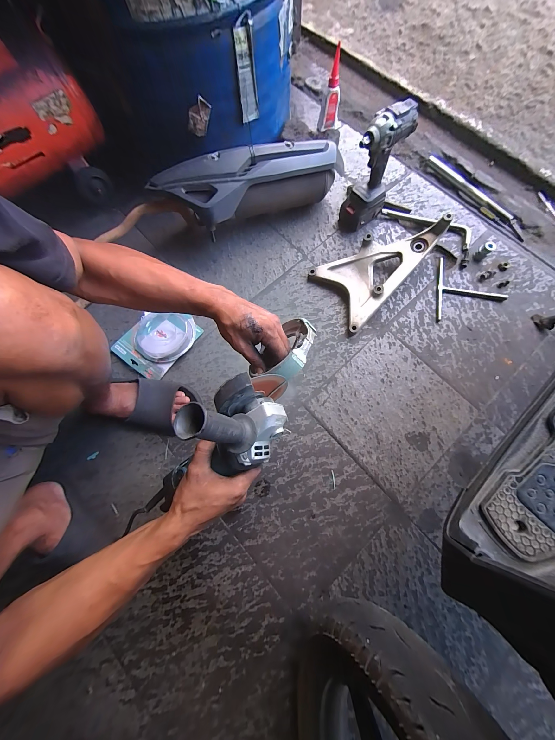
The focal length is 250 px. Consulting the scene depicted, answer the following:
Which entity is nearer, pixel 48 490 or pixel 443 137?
pixel 48 490

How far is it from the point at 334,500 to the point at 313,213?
0.785 m

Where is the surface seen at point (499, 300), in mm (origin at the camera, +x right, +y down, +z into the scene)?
(588, -183, 649)

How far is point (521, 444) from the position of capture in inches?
12.13

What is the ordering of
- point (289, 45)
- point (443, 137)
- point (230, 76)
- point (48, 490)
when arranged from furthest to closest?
point (443, 137)
point (289, 45)
point (230, 76)
point (48, 490)

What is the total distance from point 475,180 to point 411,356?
0.693 metres

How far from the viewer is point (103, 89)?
62.3 cm

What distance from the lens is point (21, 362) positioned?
21.1 centimetres

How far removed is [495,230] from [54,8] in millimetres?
1179

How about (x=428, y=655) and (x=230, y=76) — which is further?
(x=230, y=76)

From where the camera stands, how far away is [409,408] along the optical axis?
58.4 centimetres

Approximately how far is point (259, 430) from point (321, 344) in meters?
0.378

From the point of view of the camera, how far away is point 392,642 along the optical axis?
27.2 cm

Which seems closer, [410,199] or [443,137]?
[410,199]

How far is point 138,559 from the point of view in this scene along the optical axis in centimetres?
29.3

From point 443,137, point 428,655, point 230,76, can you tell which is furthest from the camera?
point 443,137

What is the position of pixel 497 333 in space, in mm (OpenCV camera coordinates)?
(565, -94, 628)

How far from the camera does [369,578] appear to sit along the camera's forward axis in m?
0.498

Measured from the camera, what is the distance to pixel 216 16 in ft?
1.621

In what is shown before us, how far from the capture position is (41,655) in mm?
254

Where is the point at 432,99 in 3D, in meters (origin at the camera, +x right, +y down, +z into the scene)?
(0.561, -0.977, 0.887)

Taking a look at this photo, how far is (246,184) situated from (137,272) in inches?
16.58

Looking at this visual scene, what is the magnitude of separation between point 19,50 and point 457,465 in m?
1.300
